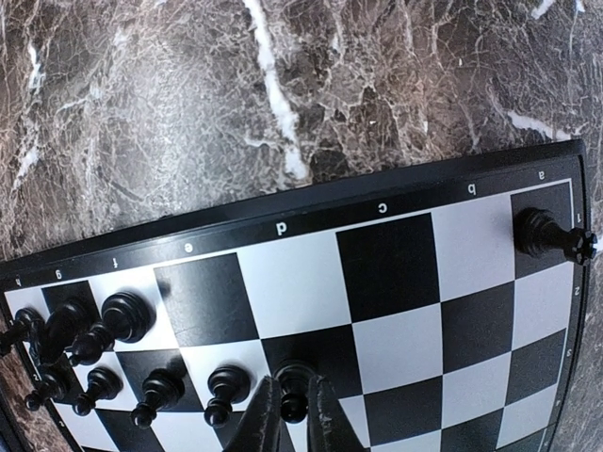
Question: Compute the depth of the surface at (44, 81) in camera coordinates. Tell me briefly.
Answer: I'd say 11.2 cm.

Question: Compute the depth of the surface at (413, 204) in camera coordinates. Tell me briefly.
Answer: I'd say 9.6 cm.

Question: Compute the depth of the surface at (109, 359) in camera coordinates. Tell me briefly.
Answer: I'd say 11.2 cm.

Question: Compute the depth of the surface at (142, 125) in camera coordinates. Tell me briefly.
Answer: I'd say 11.3 cm.

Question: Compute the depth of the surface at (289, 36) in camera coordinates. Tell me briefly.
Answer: I'd say 10.5 cm.

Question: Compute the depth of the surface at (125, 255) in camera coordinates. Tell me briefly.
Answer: I'd say 10.4 cm.

